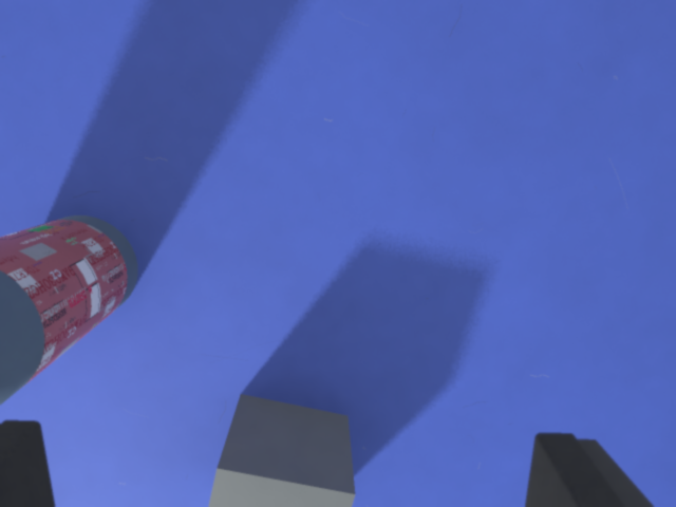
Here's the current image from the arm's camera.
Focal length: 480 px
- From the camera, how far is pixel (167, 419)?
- 11.0 inches
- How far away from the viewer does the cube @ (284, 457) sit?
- 9.2 inches
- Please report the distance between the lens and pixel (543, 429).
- 11.4 inches
